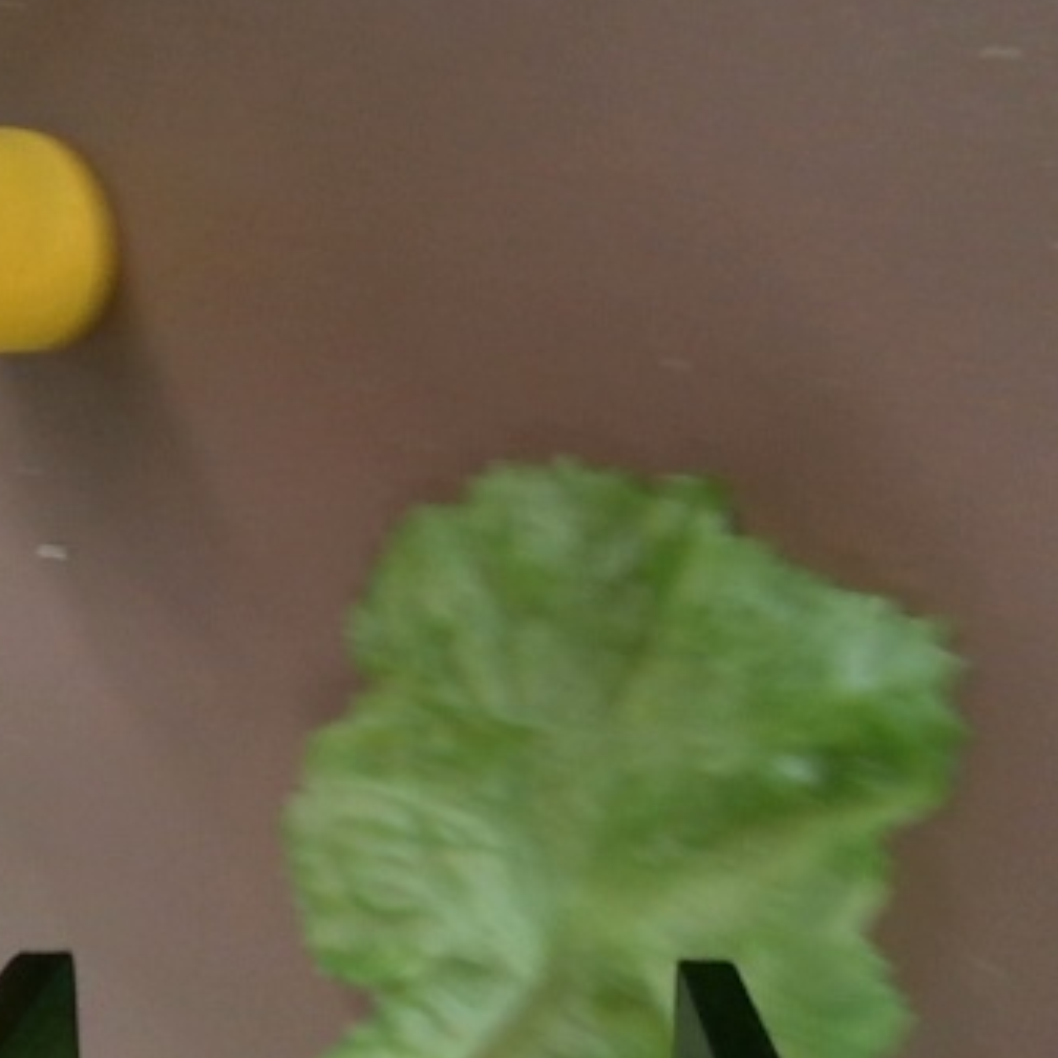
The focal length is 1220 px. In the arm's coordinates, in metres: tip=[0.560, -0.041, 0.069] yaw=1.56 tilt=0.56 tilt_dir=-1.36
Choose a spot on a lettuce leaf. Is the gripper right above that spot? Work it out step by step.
Lettuce leaf: pixel (628, 750)
Spot straight below the gripper: (583, 825)
Error right in the image: about 0.009 m
Error up in the image: about 0.016 m
Image right, in the arm's axes = (cos(yaw), sin(yaw)) = (cos(1.56), sin(1.56)) = (0.011, 1.000)
Image up, in the arm's axes = (-sin(yaw), cos(yaw)) = (-1.000, 0.011)
Move = error right * image right + error up * image up = 0.009 * (0.011, 1.000) + 0.016 * (-1.000, 0.011) = (-0.016, 0.009) m
Target = tip + move = (0.560, -0.041) + (-0.016, 0.009) = (0.544, -0.032) m
Length of the move = sqrt((-0.016)^2 + 0.009^2) = 0.018 m
Lined up (within 0.02 m)? 0.018 < 0.02, so yes
